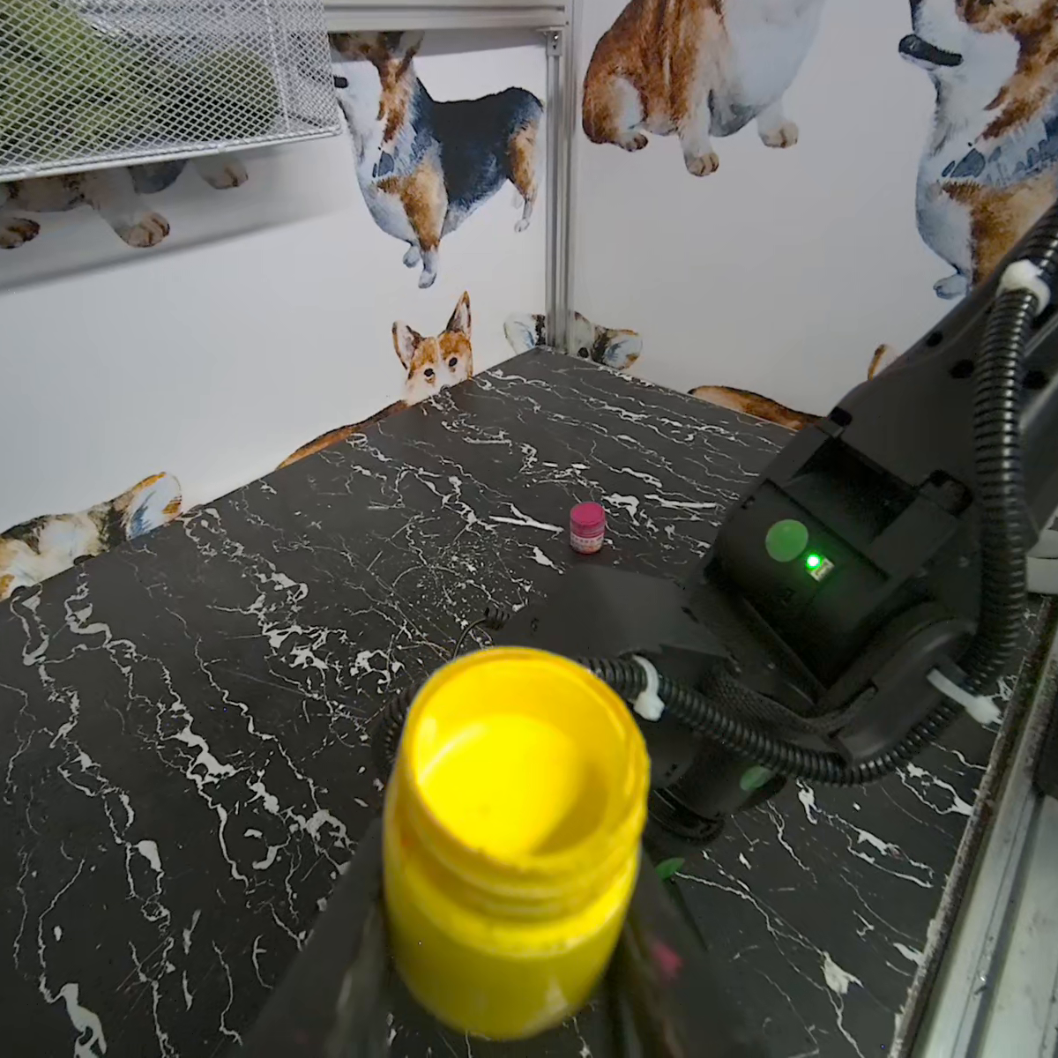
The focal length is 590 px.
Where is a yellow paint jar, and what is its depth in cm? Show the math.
Location: (547, 740)
Endpoints: (383, 826), (638, 861)
Size in pixels = √((638 - 383)² + (861 - 826)²) = 257 px
Actual size ≈ 3.0 cm
Depth = focal length · actual size / size in pixels = 590 · 3.0 / 257 = 6.9 cm
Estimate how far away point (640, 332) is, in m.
0.93
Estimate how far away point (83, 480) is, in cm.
61.0
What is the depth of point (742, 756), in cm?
20.5
